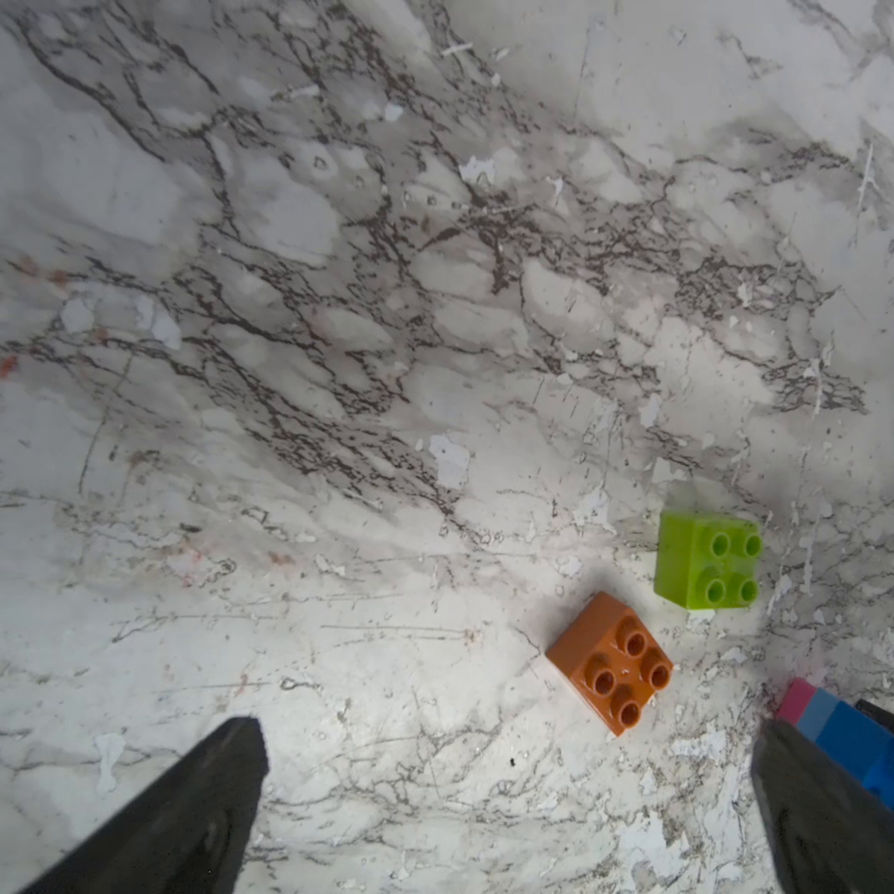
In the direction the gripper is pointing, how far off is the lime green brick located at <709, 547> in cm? 8.7 centimeters ahead.
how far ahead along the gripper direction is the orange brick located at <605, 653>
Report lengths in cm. Around 6.5 centimeters to go.
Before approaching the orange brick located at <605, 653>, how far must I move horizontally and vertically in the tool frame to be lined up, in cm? To center the orange brick located at <605, 653> on the tool axis, the gripper moves 3.7 centimeters to the right and 4.9 centimeters down.
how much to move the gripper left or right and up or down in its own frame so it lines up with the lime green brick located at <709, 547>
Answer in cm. You'd move 7.7 centimeters to the right and 2.3 centimeters down.
